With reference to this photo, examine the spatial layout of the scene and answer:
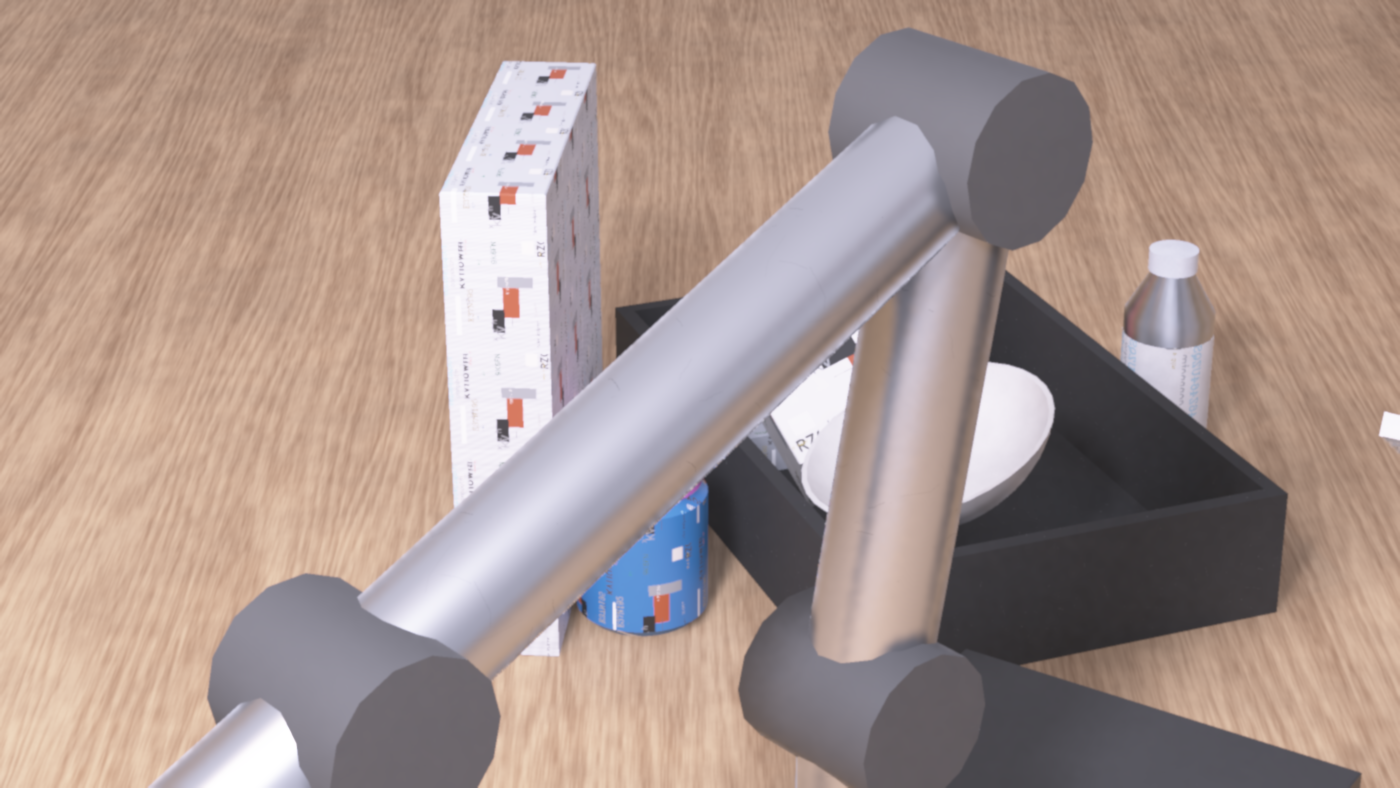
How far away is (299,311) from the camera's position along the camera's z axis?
194.2cm

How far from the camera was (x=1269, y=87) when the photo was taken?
7.791ft

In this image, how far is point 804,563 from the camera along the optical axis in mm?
1503

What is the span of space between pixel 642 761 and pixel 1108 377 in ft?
1.42

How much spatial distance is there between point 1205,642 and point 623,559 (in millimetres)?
324

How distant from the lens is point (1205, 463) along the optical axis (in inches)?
62.21

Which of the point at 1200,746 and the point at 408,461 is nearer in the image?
the point at 1200,746

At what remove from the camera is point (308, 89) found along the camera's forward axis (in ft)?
7.81

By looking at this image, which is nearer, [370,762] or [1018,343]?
[370,762]

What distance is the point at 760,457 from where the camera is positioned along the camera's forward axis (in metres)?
1.56

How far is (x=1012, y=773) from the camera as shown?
131.6cm

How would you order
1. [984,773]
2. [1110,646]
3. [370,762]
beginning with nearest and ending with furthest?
[370,762] < [984,773] < [1110,646]

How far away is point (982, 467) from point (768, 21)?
1.07 meters

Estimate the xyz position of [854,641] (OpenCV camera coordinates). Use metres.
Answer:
(0.062, 0.099, 1.107)

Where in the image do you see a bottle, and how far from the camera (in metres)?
(1172, 328), 1.678 metres

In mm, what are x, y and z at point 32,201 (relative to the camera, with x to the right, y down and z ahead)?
(-518, -149, 2139)

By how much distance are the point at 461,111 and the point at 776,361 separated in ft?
4.49

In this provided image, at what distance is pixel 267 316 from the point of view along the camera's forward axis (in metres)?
1.93
